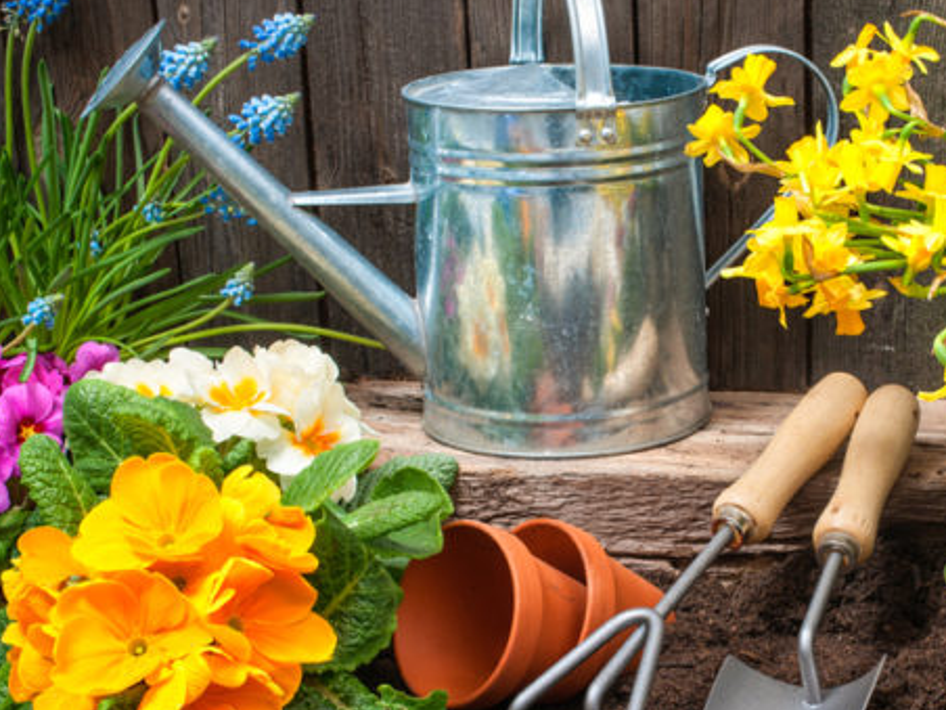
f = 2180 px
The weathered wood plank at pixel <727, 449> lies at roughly 1.3 m from the camera.
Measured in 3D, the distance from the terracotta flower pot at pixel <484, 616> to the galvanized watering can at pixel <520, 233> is 0.2 m.
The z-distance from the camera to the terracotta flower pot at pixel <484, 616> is 1.2 m.
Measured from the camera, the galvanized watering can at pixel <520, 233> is 1.2 m away.
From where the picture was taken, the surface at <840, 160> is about 1.1 m away.
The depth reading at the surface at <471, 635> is 1.2 m.
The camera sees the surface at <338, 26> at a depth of 1.4 m.
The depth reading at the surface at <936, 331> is 1.4 m.
